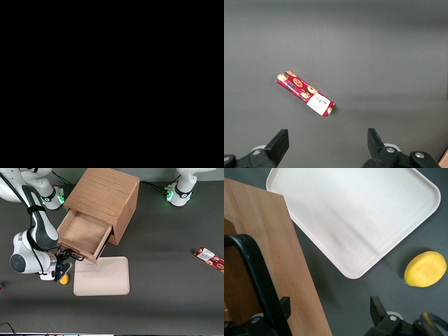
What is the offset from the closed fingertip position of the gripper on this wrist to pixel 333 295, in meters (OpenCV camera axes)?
(-0.003, 0.075, 0.238)

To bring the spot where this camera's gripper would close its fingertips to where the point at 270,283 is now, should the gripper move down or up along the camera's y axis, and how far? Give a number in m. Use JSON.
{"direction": "up", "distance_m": 0.029}

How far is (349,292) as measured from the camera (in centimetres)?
37.1

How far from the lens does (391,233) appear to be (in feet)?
0.983

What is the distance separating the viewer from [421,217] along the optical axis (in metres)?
0.272

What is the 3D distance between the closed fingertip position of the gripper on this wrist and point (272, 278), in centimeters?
7.1

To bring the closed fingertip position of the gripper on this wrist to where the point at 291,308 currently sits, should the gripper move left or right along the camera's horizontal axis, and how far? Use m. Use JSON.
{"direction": "left", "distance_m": 0.048}

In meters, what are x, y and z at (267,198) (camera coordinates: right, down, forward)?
(-0.099, -0.076, 0.191)

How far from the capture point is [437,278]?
0.251m

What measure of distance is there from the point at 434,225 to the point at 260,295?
1.034 feet

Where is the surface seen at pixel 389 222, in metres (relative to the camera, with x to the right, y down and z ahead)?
(0.113, -0.066, 0.297)

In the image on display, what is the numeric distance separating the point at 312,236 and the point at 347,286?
16.9cm

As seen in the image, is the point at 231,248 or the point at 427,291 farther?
the point at 427,291

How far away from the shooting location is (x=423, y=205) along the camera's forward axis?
26.7 centimetres

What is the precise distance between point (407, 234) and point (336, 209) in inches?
6.89

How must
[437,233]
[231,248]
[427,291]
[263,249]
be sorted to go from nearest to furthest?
[231,248] → [263,249] → [437,233] → [427,291]

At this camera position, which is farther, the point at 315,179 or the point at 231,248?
the point at 315,179

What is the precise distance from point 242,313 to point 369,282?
0.917ft

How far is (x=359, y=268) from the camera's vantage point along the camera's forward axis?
0.344 meters

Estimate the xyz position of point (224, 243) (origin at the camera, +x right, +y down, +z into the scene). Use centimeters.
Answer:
(-8.8, -0.7, 10.4)

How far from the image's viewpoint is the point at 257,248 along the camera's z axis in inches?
4.09

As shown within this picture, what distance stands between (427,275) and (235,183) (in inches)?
13.07

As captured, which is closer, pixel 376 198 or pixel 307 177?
pixel 376 198

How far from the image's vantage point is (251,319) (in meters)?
0.097

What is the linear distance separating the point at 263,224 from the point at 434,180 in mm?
308

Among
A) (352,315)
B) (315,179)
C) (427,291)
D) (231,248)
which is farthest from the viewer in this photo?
(352,315)

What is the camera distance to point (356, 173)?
301mm
